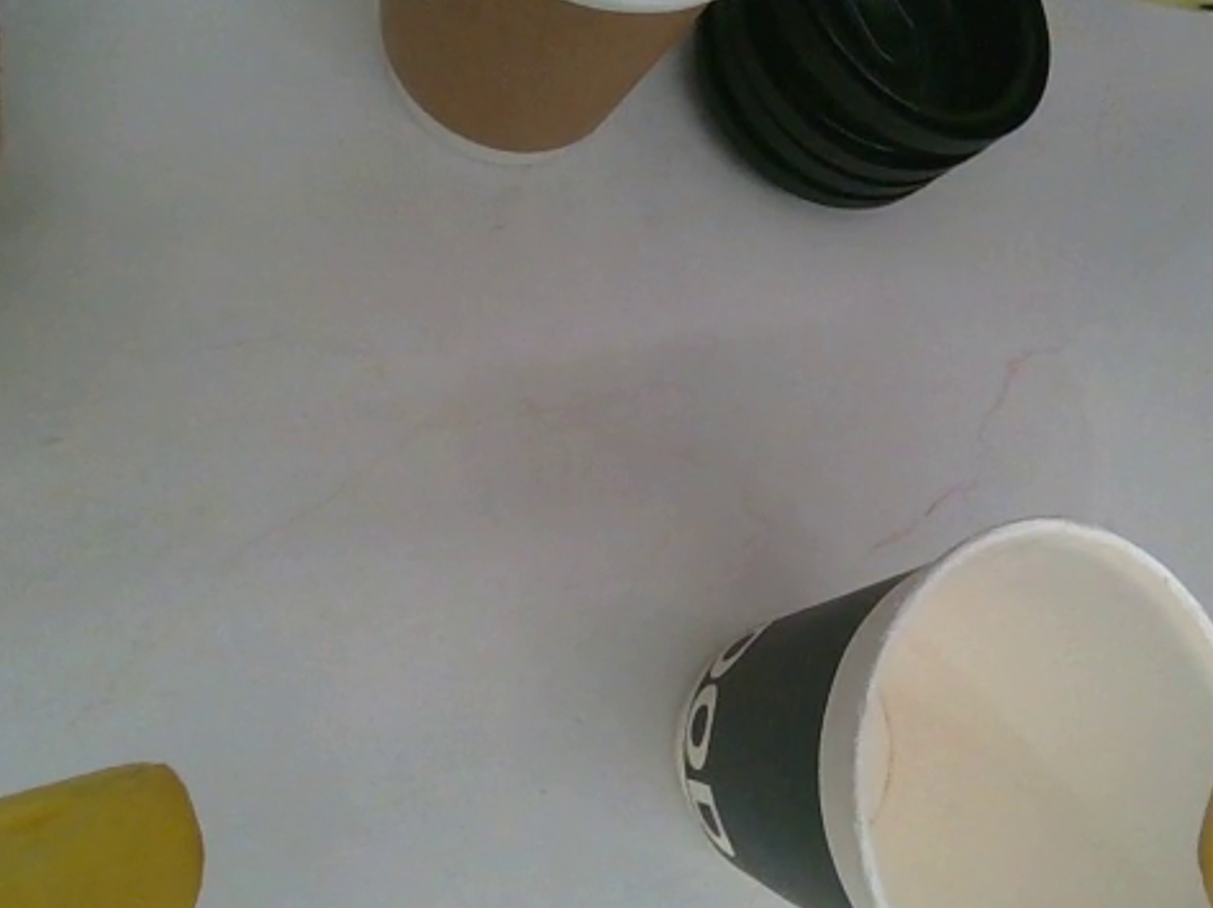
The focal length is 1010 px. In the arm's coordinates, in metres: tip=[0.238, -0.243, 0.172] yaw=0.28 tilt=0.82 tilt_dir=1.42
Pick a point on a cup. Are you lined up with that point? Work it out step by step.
Cup: pixel (968, 755)
Going straight down, the gripper lands at: (423, 766)
Offset right in the picture ≈ 0.132 m
Offset up in the picture ≈ 0.000 m
Picture right, in the arm's axes = (cos(yaw), sin(yaw)) = (cos(0.28), sin(0.28)) = (0.961, 0.276)
Picture up, in the arm's axes = (-sin(yaw), cos(yaw)) = (-0.276, 0.961)
Move = offset right · picture right + offset up · picture up = 0.132 · (0.961, 0.276) + 0.000 · (-0.276, 0.961) = (0.127, 0.036) m
Goal = tip + move = (0.238, -0.243) + (0.127, 0.036) = (0.365, -0.207) m
Distance to move = √(0.127² + 0.036²) = 0.132 m
Lined up (within 0.02 m)? 0.132 ≥ 0.02, so no
